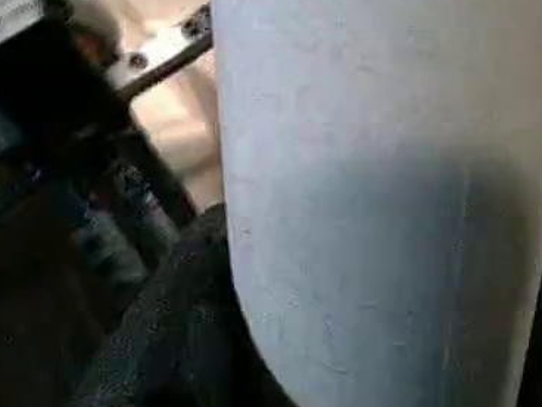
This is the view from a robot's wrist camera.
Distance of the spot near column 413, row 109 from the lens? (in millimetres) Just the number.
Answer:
55
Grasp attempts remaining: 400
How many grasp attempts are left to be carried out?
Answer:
There are 400 grasp attempts remaining.
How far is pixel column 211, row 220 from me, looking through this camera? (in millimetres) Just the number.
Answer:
92
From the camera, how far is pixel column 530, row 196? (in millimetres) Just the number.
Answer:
62
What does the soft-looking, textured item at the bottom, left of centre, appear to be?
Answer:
It appears to be a piece of dark fabric.
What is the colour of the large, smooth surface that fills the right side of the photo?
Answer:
Light grey or off-white
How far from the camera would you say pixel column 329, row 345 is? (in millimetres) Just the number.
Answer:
69
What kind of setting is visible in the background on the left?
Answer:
A cluttered, blurry area
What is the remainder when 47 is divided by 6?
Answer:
The remainder is 5.
